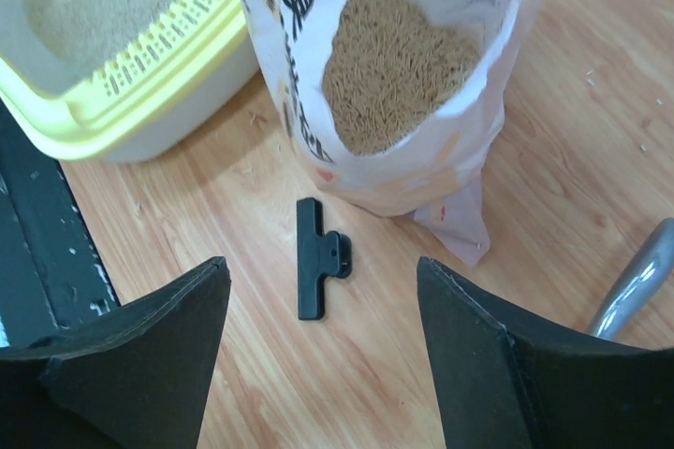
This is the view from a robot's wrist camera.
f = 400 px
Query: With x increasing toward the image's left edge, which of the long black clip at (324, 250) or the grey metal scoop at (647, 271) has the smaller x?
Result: The grey metal scoop.
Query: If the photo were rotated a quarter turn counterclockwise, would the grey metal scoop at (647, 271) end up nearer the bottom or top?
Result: Top.
